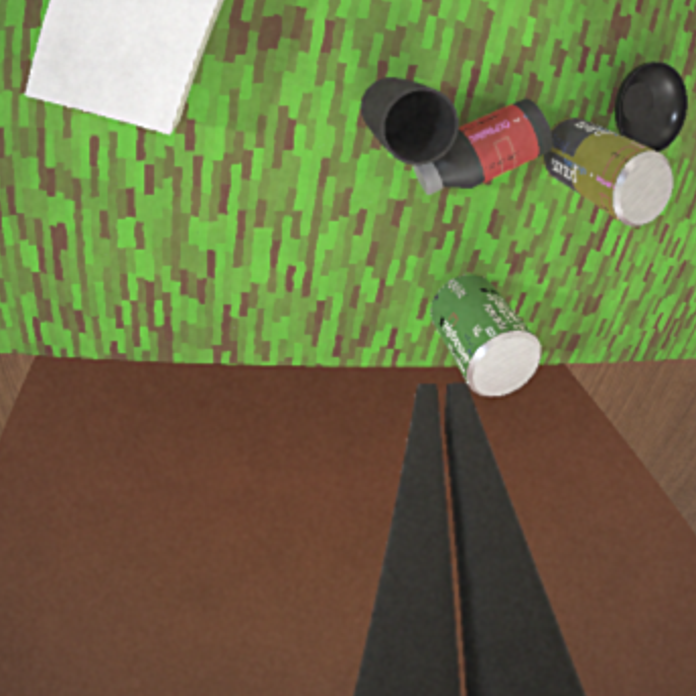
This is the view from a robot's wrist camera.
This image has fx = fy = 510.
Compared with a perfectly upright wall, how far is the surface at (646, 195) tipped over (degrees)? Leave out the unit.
90
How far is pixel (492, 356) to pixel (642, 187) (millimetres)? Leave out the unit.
189
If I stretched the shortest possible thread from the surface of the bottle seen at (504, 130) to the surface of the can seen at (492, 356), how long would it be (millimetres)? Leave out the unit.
103
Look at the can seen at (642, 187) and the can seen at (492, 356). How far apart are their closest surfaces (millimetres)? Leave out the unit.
124
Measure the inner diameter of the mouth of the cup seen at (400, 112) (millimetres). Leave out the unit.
52
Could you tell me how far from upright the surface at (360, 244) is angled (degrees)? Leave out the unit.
90
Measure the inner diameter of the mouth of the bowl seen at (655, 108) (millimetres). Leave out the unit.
95
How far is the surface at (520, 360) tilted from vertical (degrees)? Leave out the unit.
90
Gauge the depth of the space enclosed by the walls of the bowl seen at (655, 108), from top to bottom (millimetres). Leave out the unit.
26
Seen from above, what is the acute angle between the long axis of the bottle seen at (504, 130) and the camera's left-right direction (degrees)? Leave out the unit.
26
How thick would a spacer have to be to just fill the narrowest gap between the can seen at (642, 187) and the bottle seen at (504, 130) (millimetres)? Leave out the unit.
13
